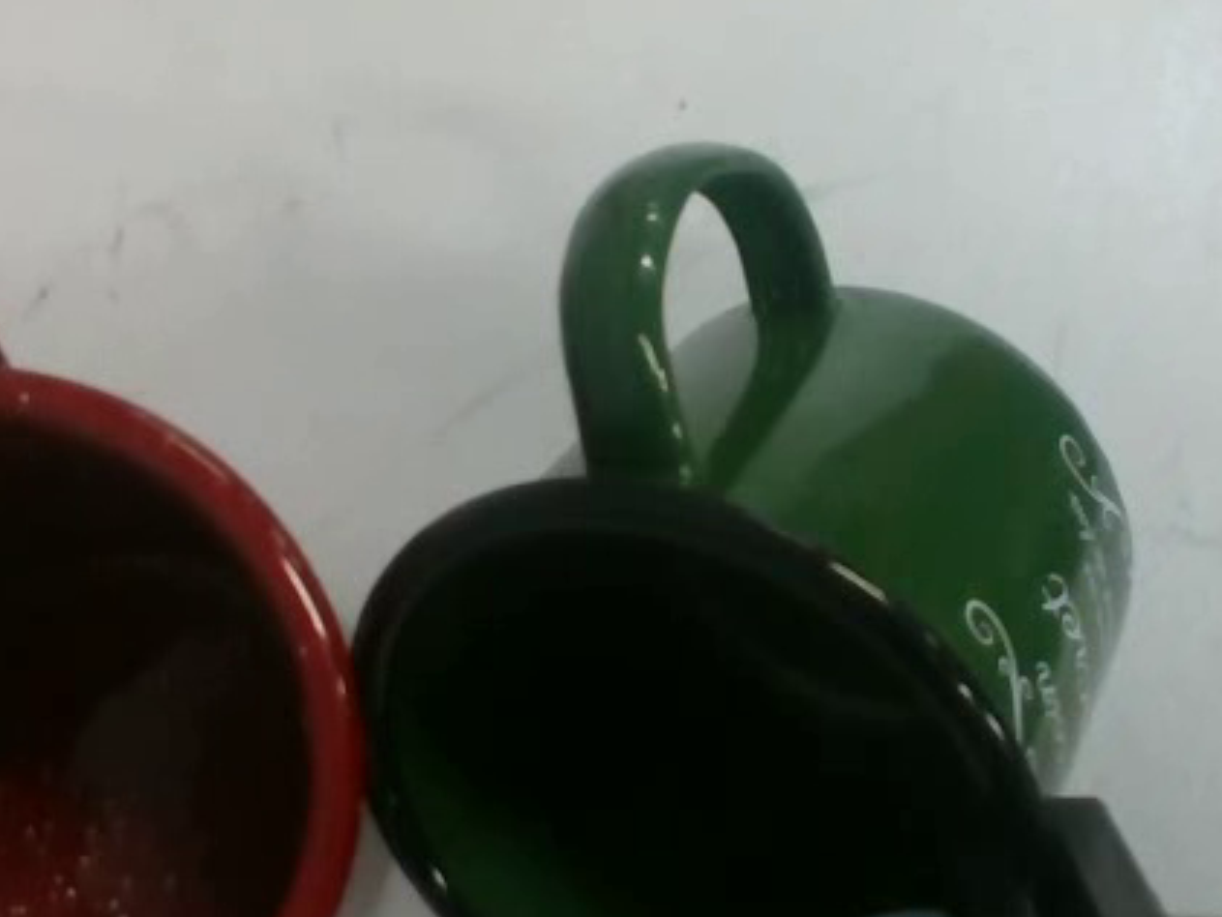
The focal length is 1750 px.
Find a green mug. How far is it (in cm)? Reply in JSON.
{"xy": [721, 692], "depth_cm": 22.8}
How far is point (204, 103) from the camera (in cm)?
30.4
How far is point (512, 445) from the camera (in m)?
0.298
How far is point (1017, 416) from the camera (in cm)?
20.9
